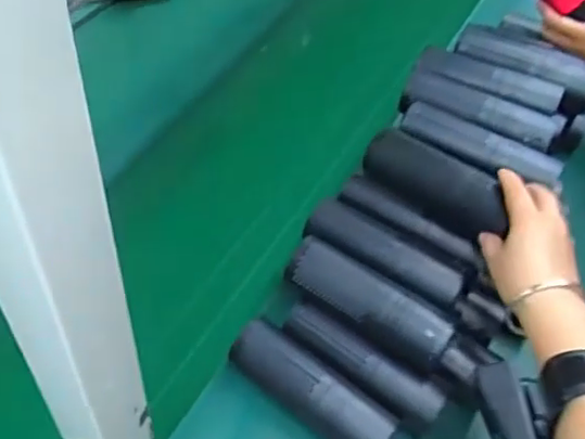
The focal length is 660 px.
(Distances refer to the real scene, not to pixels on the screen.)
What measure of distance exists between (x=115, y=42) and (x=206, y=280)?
455 mm

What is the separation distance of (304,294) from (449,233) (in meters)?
0.15

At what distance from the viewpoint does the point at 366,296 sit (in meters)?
0.61

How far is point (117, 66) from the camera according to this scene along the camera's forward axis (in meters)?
0.94

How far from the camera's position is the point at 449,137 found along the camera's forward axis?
694 millimetres

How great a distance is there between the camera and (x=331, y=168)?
2.718 ft

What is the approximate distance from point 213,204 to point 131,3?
48.3 cm

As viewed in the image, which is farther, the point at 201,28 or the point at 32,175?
the point at 201,28

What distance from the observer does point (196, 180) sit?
730mm

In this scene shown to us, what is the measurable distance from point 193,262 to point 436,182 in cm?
26.9

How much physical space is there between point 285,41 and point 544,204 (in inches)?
22.58

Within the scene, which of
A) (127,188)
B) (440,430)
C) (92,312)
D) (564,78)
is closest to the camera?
(92,312)

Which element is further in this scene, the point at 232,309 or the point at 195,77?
the point at 195,77

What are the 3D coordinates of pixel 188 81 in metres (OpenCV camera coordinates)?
(-0.151, -0.199, 0.942)

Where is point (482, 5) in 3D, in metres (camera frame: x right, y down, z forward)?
(0.329, -0.372, 1.157)

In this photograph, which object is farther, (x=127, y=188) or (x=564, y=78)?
(x=564, y=78)

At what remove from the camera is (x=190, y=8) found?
3.506 ft

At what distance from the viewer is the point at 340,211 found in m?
0.68

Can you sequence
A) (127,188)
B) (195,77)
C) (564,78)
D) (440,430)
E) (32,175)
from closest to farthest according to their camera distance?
(32,175), (440,430), (127,188), (564,78), (195,77)

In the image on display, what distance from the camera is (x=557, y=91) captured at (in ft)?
2.40

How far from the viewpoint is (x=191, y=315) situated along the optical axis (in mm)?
699

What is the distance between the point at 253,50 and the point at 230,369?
0.55m

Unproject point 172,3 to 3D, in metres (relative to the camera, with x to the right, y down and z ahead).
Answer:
(-0.199, -0.356, 1.069)
